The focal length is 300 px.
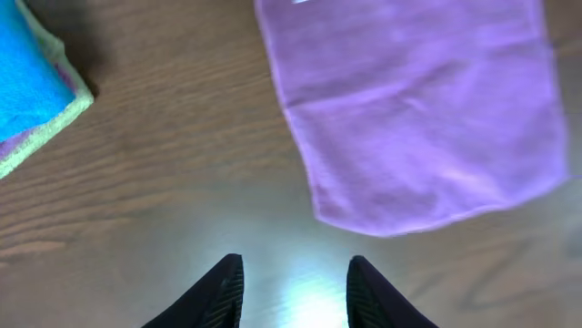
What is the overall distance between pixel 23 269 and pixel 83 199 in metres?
0.095

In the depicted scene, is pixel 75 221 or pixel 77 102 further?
pixel 75 221

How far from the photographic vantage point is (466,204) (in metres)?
0.328

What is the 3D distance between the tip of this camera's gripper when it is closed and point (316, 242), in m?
0.232

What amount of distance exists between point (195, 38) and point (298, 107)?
12.7 cm

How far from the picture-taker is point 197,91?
303 millimetres

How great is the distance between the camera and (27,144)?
0.897ft

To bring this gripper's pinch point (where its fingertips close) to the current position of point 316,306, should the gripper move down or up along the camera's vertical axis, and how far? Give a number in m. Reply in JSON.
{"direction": "down", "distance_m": 0.123}

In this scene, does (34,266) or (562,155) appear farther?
(562,155)

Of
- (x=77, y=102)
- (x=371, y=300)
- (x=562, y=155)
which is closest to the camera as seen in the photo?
(x=371, y=300)

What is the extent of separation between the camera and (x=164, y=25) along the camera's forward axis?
0.973 feet

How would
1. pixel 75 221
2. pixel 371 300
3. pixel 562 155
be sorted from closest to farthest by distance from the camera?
pixel 371 300, pixel 75 221, pixel 562 155

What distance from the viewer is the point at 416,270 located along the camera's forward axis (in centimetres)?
32.9

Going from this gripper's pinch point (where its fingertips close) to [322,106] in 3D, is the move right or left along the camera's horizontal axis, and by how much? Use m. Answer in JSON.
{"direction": "right", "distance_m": 0.031}

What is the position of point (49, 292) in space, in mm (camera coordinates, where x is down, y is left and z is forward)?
(134, 255, 307)

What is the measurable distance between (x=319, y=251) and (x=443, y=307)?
15.9 cm

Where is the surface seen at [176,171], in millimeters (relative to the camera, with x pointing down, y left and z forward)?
(7, 121, 307)

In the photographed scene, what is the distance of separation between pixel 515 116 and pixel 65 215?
495 millimetres

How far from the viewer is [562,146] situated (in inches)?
13.02

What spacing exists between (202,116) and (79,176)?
0.460 feet

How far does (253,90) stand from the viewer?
12.06 inches

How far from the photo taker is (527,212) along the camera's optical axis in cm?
33.3

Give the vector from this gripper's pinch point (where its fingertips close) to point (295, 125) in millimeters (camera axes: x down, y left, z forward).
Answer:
(-74, -3, 210)

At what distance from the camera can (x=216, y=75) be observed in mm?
303

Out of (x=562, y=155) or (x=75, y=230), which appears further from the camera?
(x=562, y=155)

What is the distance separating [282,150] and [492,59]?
24.9 centimetres

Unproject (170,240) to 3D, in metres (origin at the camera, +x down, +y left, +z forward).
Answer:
(0.080, 0.129, 0.311)
